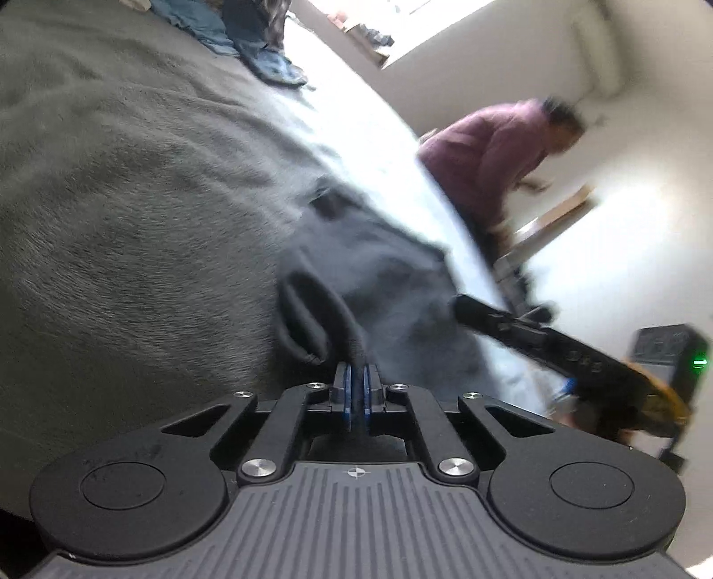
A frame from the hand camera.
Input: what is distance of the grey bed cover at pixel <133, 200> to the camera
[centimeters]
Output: 13.2 centimeters.
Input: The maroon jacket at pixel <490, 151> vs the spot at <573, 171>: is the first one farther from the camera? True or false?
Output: False.
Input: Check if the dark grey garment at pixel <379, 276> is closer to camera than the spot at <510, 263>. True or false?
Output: True.
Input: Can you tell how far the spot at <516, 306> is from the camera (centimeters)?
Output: 173.9 centimeters.
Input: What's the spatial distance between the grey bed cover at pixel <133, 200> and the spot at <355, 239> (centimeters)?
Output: 17.2 centimeters.
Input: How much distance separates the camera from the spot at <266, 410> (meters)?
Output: 0.090 meters.
